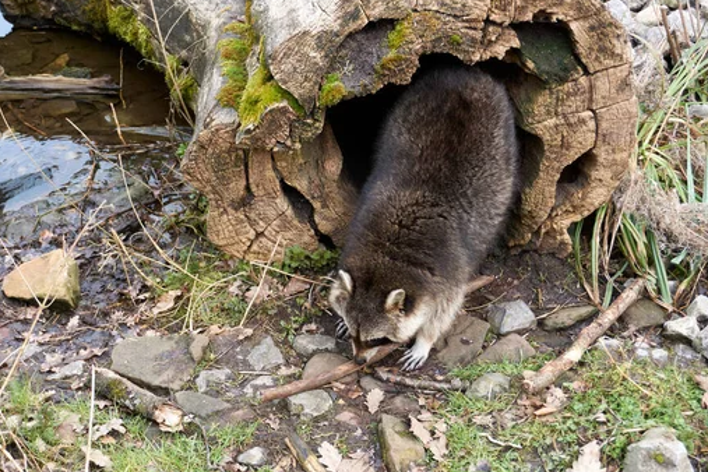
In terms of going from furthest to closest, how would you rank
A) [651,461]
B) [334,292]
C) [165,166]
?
1. [165,166]
2. [334,292]
3. [651,461]

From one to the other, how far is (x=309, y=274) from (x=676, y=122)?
9.27 ft

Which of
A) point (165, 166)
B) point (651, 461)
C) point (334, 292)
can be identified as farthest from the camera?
point (165, 166)

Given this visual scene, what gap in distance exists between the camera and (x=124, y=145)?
644 centimetres

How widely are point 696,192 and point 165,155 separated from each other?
406 cm

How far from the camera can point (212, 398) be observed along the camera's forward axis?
4151mm

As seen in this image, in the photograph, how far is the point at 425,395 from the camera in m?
4.25

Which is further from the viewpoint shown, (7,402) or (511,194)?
(511,194)

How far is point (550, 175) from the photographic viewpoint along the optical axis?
4693mm

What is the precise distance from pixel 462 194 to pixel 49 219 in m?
3.19

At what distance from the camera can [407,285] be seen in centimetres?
432

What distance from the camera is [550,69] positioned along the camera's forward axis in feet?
13.8

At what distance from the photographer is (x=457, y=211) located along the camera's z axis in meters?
4.53

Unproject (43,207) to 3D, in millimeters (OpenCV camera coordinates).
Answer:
(-2387, -220, 5938)

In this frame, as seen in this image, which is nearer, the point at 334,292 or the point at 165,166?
the point at 334,292

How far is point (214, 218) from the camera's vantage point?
4.66m

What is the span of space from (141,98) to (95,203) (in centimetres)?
160

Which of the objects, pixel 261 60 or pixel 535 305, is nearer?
pixel 261 60

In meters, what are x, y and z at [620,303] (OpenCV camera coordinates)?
(1.60, 0.41, 4.60)

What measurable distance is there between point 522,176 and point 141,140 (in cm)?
339

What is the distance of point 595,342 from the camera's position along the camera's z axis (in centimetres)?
444

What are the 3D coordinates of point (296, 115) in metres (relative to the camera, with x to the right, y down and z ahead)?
(-0.29, -0.62, 3.96)

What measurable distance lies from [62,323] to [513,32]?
3.16m
